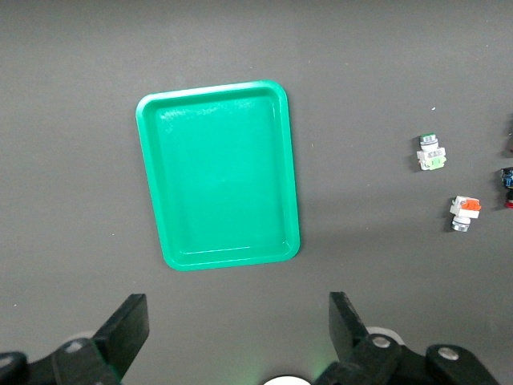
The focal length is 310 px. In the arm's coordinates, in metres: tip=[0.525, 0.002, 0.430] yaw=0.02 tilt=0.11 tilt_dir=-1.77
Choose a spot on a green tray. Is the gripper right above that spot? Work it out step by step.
Green tray: at (216, 144)
Where the gripper would land: (258, 184)
Error right in the image ≈ -0.075 m
Error up in the image ≈ 0.077 m
Image right, in the arm's axes = (cos(yaw), sin(yaw)) = (cos(0.02), sin(0.02)) = (1.000, 0.020)
Image up, in the arm's axes = (-sin(yaw), cos(yaw)) = (-0.020, 1.000)
Move = error right * image right + error up * image up = -0.075 * (1.000, 0.020) + 0.077 * (-0.020, 1.000) = (-0.077, 0.075) m
Goal = tip + move = (0.525, 0.002) + (-0.077, 0.075) = (0.448, 0.077) m
Distance to move = sqrt((-0.077)^2 + 0.075^2) = 0.107 m
Lined up (within 0.02 m)? 0.107 >= 0.02, so no
